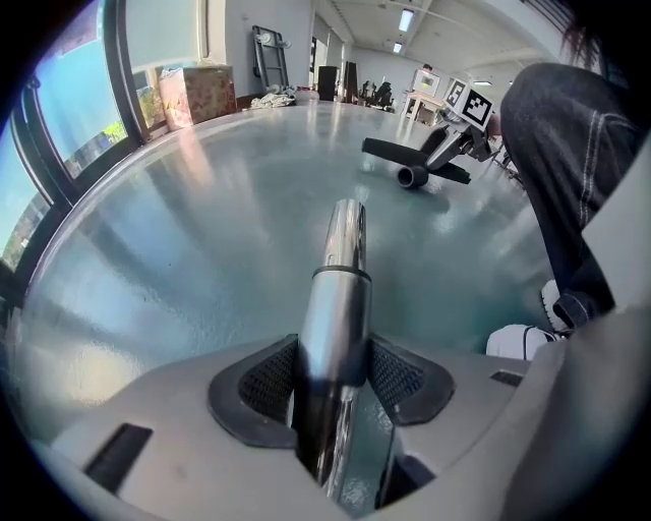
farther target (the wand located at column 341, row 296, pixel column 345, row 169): pixel column 345, row 169
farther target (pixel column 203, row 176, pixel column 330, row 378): pixel column 203, row 176
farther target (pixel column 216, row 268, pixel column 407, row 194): pixel column 407, row 194
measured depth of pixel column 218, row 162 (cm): 27.7
